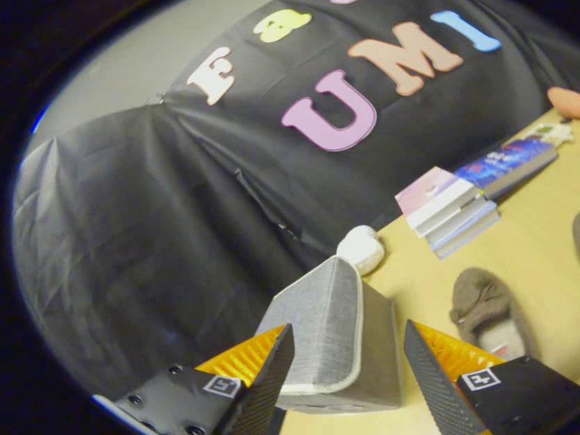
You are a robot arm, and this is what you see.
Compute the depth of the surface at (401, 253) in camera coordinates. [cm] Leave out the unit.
51.3
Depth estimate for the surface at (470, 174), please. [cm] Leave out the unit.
40.5
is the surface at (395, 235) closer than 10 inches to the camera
no
